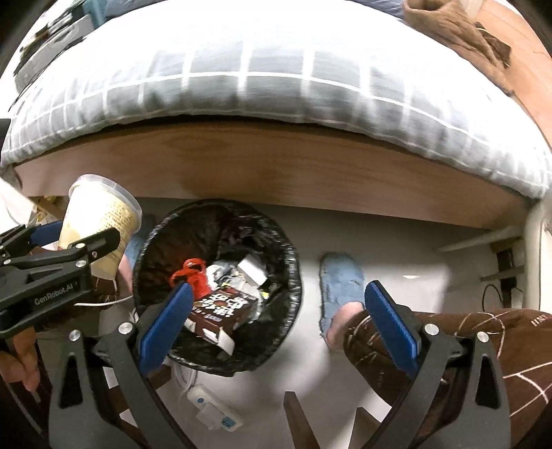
camera to the surface at (354,273) longer than camera to the white floor at (396,251)?
Nope
From the camera's point of view, is the surface at (246,143) more than 40 centimetres away?
Nope
the surface at (112,266) or the surface at (363,265) nearer to camera
Use a full sentence.
Looking at the surface at (112,266) and the surface at (363,265), the camera sits closer to the surface at (112,266).
What's the z-distance of the surface at (211,311) from the camera? A rough figure will do. Use a full sentence.
Relative to the camera, the surface at (211,311) sits at a depth of 36 centimetres.
